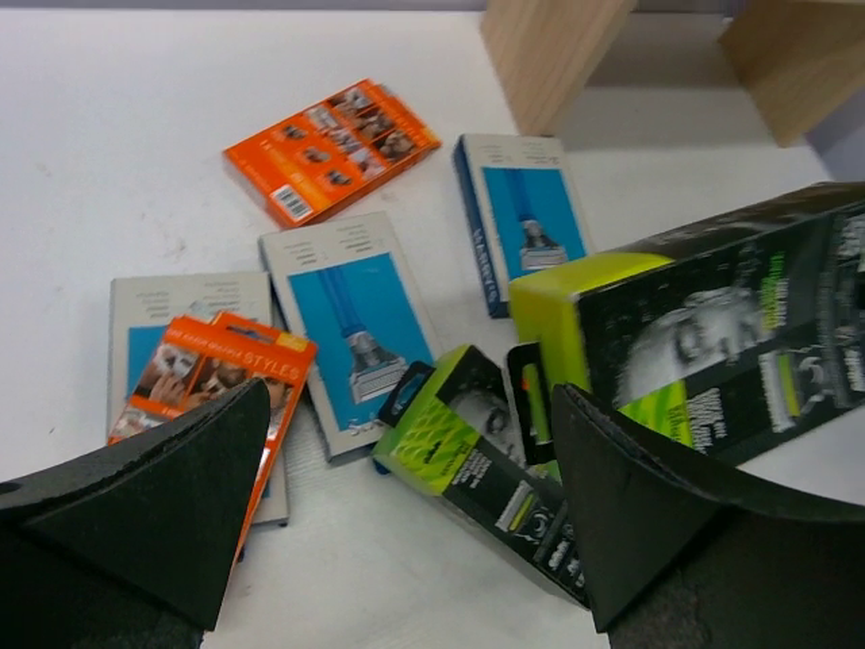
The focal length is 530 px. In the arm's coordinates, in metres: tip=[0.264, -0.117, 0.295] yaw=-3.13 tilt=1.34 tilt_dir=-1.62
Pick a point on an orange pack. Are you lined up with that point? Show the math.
Orange pack: pixel (326, 156)
Where the gripper would land if it went straight down: (332, 508)
Gap right in the picture ≈ -0.036 m
Gap up in the picture ≈ 0.303 m
Picture right, in the arm's axes = (cos(yaw), sin(yaw)) = (cos(-3.13), sin(-3.13)) = (-1.000, -0.012)
Picture up, in the arm's axes = (-sin(yaw), cos(yaw)) = (0.012, -1.000)
Move = gap right × picture right + gap up × picture up = -0.036 × (-1.000, -0.012) + 0.303 × (0.012, -1.000) = (0.040, -0.303) m
New position = tip + move = (0.264, -0.117) + (0.040, -0.303) = (0.304, -0.420) m
Length of the move = √(0.040² + (-0.303)²) = 0.306 m
Lined up (within 0.02 m)? 0.306 ≥ 0.02, so no
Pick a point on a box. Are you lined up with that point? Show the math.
Box: pixel (523, 215)
Where the gripper would land if it went straight down: (332, 508)
Gap right in the picture ≈ 0.153 m
Gap up in the picture ≈ 0.269 m
Picture right, in the arm's axes = (cos(yaw), sin(yaw)) = (cos(-3.13), sin(-3.13)) = (-1.000, -0.012)
Picture up, in the arm's axes = (-sin(yaw), cos(yaw)) = (0.012, -1.000)
Move = gap right × picture right + gap up × picture up = 0.153 × (-1.000, -0.012) + 0.269 × (0.012, -1.000) = (-0.150, -0.271) m
New position = tip + move = (0.264, -0.117) + (-0.150, -0.271) = (0.114, -0.388) m
Length of the move = √((-0.150)² + (-0.271)²) = 0.310 m
Lined up (within 0.02 m)? 0.310 ≥ 0.02, so no
